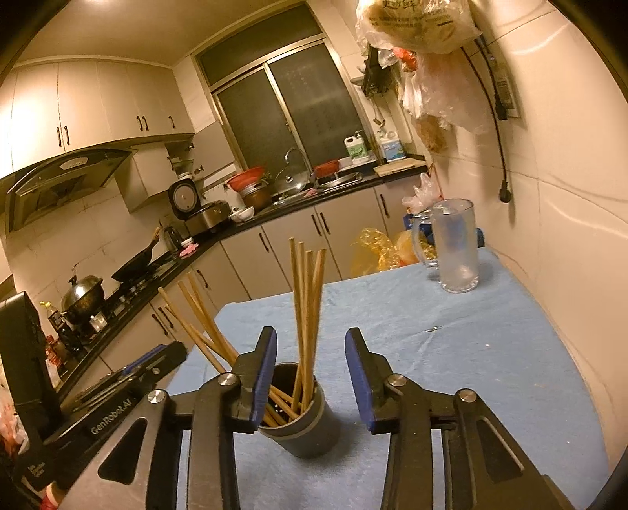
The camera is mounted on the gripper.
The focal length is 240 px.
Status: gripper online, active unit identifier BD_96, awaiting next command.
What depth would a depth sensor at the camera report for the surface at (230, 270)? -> Looks like 1686 mm.
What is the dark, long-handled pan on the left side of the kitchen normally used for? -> Cooking or frying food
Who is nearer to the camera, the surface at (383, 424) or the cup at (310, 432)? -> The surface at (383, 424), by the look of it.
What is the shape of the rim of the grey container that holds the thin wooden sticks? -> Round
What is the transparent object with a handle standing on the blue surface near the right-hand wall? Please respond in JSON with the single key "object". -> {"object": "mug"}
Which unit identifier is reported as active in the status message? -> The active unit identifier is BD_96.
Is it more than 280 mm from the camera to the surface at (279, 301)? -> Yes
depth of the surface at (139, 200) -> Around 1345 mm.
